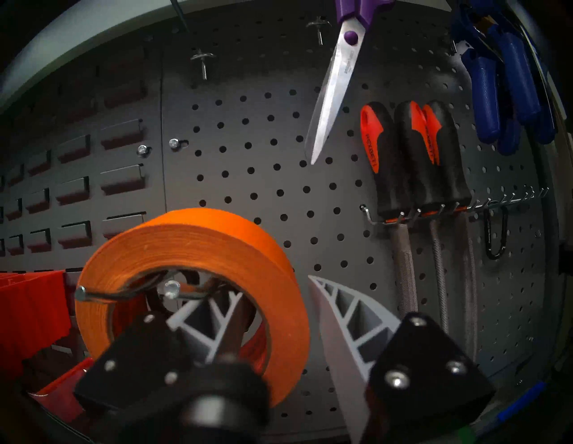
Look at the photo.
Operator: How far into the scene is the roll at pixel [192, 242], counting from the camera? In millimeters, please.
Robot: Roughly 79 mm.
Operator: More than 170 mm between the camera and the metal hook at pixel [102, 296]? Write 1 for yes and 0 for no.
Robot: 0
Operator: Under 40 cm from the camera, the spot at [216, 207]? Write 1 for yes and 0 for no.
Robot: 1
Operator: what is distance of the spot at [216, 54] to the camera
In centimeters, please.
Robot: Roughly 21.4 cm.
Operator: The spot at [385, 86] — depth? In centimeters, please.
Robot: Roughly 21.1 cm.
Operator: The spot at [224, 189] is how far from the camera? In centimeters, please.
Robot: Roughly 20.7 cm.
